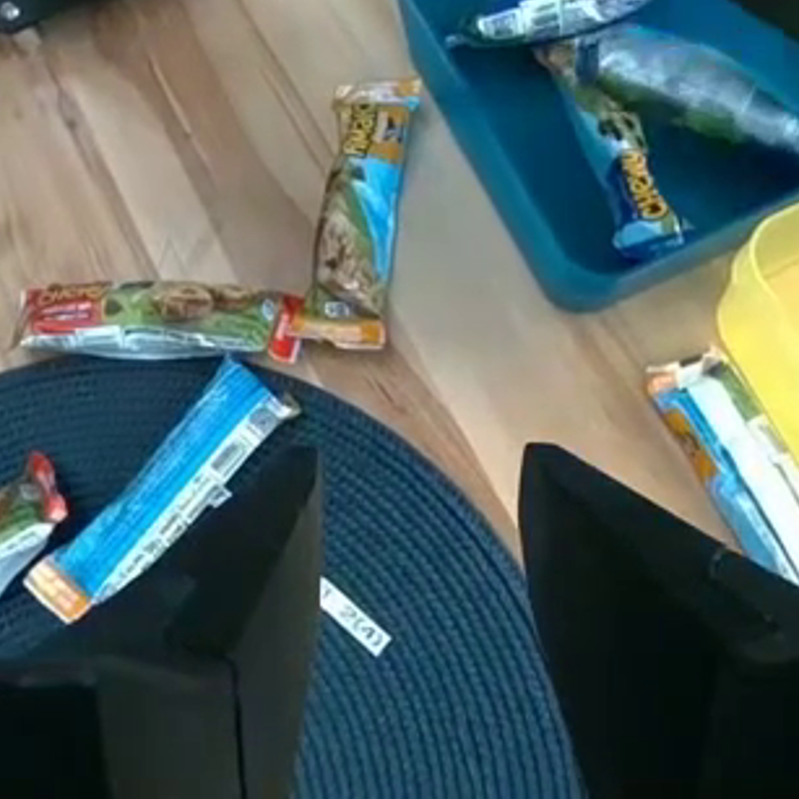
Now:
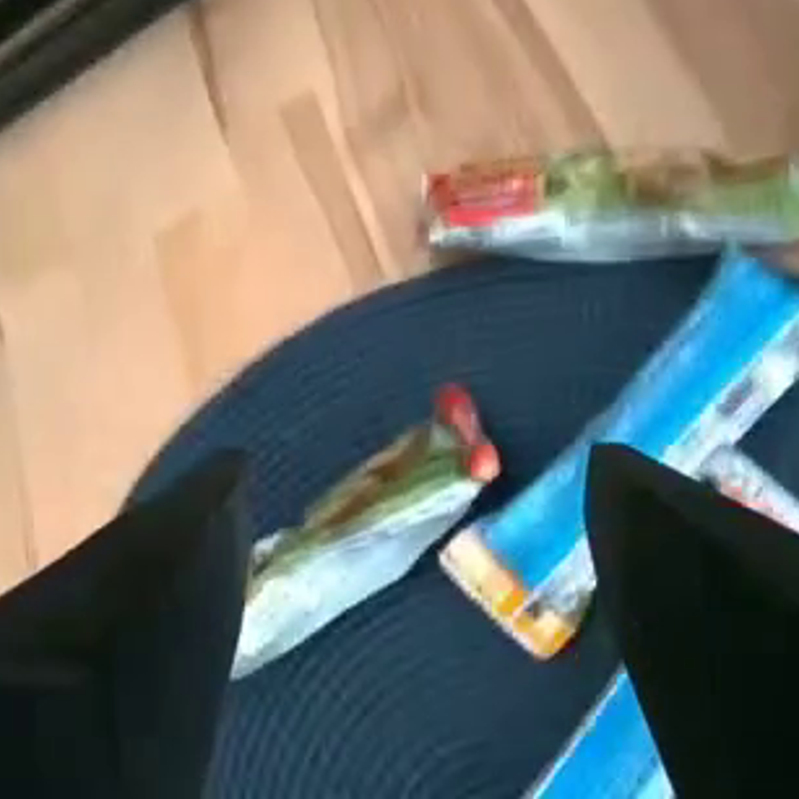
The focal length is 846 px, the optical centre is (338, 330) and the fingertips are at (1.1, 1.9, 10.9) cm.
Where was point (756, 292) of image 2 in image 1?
[240, 383]
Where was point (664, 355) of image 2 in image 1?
[181, 427]
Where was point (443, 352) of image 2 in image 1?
[30, 428]
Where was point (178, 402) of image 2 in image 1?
out of view
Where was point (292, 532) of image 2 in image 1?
out of view
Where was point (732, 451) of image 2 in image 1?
[221, 490]
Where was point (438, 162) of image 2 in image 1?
[35, 281]
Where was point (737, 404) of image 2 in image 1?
[225, 459]
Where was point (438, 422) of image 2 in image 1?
[26, 481]
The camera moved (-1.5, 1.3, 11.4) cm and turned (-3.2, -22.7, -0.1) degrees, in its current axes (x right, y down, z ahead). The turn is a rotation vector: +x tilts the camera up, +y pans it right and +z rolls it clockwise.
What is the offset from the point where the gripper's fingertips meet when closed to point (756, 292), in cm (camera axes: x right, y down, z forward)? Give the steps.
Match in image 1: (240, 383)
Lens distortion: small
Without the rotation = (240, 383) rotated by (3.2, 22.7, 0.1) degrees = (582, 336)
Parallax in x = 582 - 756 = -174 px
Pixels from centre = 582 - 338 = 244 px
Depth = (focal length * move right - pixels from centre * move ahead) / parallax = (846 * (-1.5) - 244 * 11.4) / (-174) = (-1269 - 2781.6) / (-174) = -4050.6 / (-174) = 23.3 cm
Right of the camera = (x - centre x) * depth / focal length = (756 - 338) * 23.3 / 846 = 11.5 cm
Down from the camera = (y - centre y) * depth / focal length = (292 - 330) * 23.3 / 846 = -1.0 cm
From the fingertips = (right, down, depth) - fingertips = (11.5, -1.0, 23.3) - (1.1, 1.9, 10.9) = (10.4, -2.9, 12.4) cm
Between the fingers? no
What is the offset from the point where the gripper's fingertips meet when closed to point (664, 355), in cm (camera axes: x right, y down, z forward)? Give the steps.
Match in image 1: (181, 427)
Lens distortion: small
Without the rotation = (181, 427) rotated by (3.2, 22.7, 0.1) degrees = (521, 379)
Parallax in x = 521 - 664 = -143 px
Pixels from centre = 521 - 338 = 183 px
Depth = (focal length * move right - pixels from centre * move ahead) / parallax = (846 * (-1.5) - 183 * 11.4) / (-143) = (-1269 - 2086.2) / (-143) = -3355.2 / (-143) = 23.5 cm
Right of the camera = (x - centre x) * depth / focal length = (664 - 338) * 23.5 / 846 = 9.1 cm
Down from the camera = (y - centre y) * depth / focal length = (355 - 330) * 23.5 / 846 = 0.7 cm
From the fingertips = (right, down, depth) - fingertips = (9.1, 0.7, 23.5) - (1.1, 1.9, 10.9) = (8.0, -1.2, 12.6) cm
Between the fingers? no
